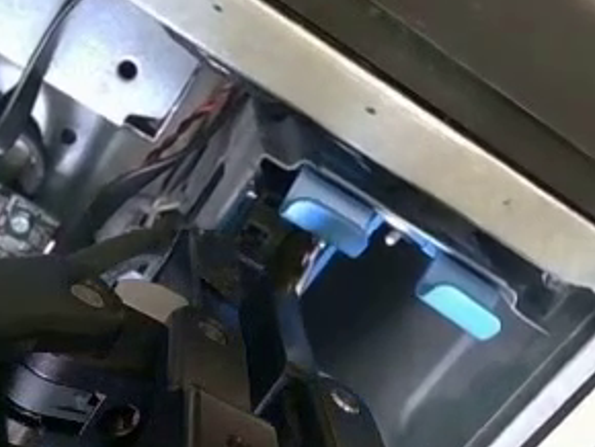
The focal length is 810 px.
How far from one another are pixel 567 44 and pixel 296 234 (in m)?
0.057

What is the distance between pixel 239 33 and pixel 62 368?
57 millimetres

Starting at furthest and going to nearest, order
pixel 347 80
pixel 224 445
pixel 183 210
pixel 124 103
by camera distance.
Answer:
pixel 124 103 → pixel 183 210 → pixel 347 80 → pixel 224 445

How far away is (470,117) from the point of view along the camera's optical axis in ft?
0.437

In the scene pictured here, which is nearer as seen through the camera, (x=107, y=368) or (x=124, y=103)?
(x=107, y=368)

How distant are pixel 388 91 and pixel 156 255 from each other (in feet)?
0.159

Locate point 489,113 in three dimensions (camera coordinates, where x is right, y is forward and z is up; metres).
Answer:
(0.029, 0.133, 0.017)

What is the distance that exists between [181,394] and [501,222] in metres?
0.069

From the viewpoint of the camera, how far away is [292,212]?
0.148m

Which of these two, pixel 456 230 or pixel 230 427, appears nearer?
pixel 230 427

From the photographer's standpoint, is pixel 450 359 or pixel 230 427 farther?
pixel 450 359

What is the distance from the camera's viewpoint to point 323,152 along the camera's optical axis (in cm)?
15.0

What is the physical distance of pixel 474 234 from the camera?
0.513ft

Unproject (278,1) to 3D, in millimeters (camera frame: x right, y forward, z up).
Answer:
(-3, 126, 33)

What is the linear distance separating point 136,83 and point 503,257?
0.095m

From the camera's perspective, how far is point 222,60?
12.7cm

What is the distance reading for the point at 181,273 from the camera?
0.137 metres

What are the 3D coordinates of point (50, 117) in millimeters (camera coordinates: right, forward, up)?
(-87, 285, 37)

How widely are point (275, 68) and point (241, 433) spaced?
60 millimetres

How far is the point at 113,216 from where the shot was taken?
0.207 meters

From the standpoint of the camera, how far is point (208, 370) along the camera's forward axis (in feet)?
0.346

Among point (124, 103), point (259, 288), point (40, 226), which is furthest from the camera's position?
point (40, 226)

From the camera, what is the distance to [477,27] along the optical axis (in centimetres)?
12.7
